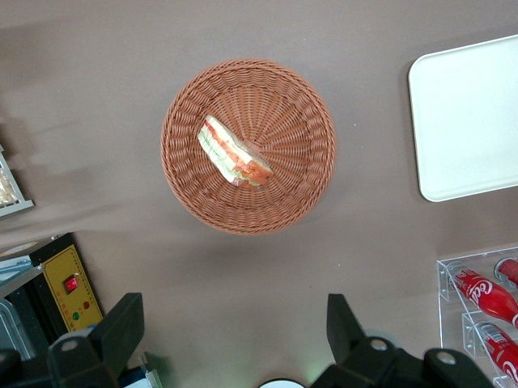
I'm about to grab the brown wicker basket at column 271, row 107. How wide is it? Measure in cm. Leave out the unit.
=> 29.0
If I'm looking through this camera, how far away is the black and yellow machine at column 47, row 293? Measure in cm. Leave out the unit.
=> 50.9
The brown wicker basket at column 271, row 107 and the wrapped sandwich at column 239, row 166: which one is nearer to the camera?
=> wrapped sandwich
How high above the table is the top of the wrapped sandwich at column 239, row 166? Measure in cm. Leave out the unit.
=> 12.9
